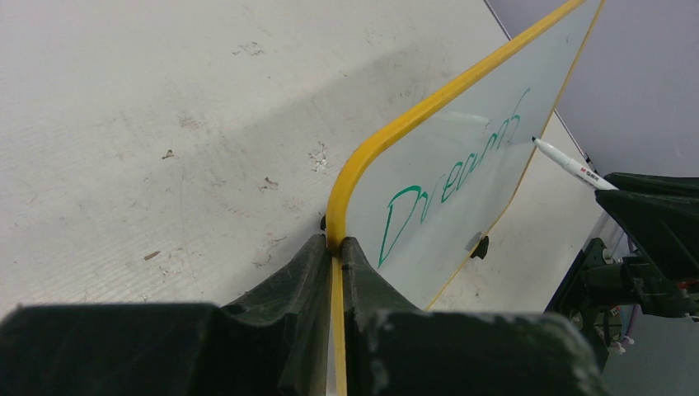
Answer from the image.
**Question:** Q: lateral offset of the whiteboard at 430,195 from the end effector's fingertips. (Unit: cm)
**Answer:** Roughly 5.2 centimetres right for the whiteboard at 430,195.

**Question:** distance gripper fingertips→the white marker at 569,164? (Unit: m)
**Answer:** Estimated at 0.219 metres.

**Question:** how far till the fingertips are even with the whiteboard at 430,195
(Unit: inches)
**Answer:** It's 2.0 inches.

